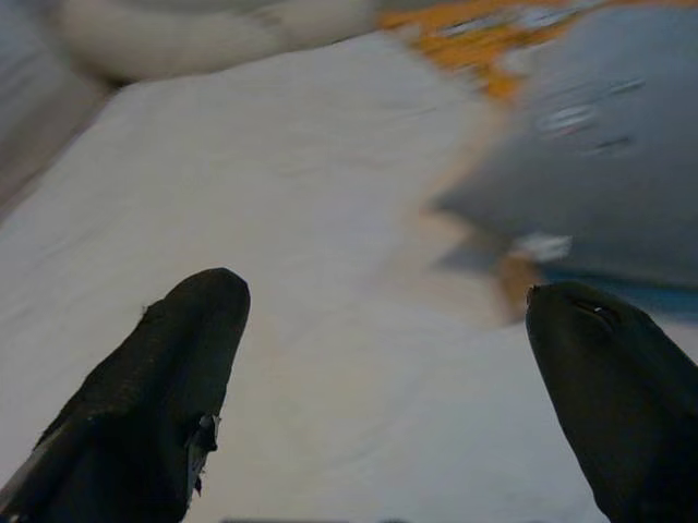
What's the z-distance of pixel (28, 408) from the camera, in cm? 35.1 centimeters from the camera.
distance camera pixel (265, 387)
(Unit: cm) The depth is 33.8 centimeters.
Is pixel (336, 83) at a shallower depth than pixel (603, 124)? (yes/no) No.
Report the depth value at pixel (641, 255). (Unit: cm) Estimated at 30.4 centimeters.
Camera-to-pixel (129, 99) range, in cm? The camera is 95.4 centimeters from pixel (129, 99).
